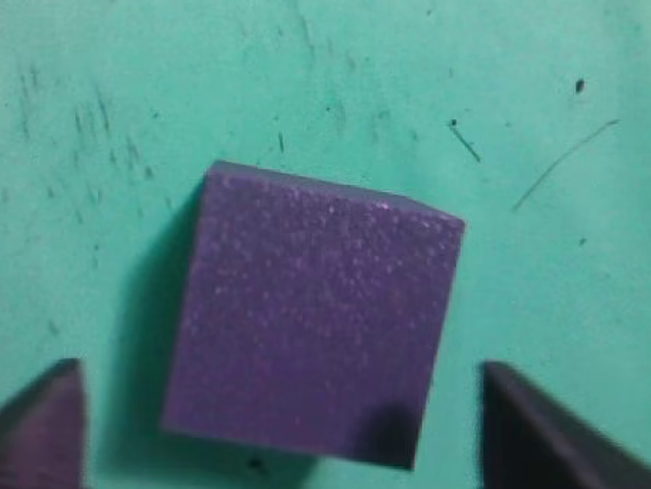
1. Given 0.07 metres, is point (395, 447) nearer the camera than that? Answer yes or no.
No.
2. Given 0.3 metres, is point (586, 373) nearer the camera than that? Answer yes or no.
Yes.
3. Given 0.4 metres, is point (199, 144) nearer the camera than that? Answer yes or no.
Yes.
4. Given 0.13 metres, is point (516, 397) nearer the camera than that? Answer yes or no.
Yes.
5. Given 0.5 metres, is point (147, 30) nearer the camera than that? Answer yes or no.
Yes.
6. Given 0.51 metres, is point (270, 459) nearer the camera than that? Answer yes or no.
Yes.
